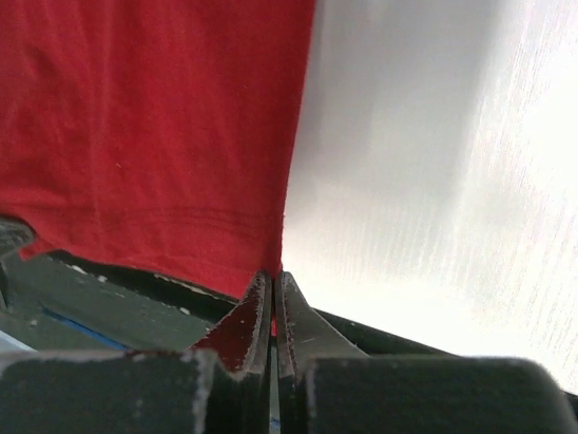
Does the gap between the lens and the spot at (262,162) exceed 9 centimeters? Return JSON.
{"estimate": true}
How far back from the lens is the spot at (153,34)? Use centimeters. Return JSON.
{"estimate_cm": 19.4}
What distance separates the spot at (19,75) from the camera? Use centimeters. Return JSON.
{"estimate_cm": 23.5}
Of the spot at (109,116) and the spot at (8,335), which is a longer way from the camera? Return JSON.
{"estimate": "spot at (8,335)"}
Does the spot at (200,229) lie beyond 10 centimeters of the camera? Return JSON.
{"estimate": true}
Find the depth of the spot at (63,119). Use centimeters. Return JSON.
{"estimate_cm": 24.2}
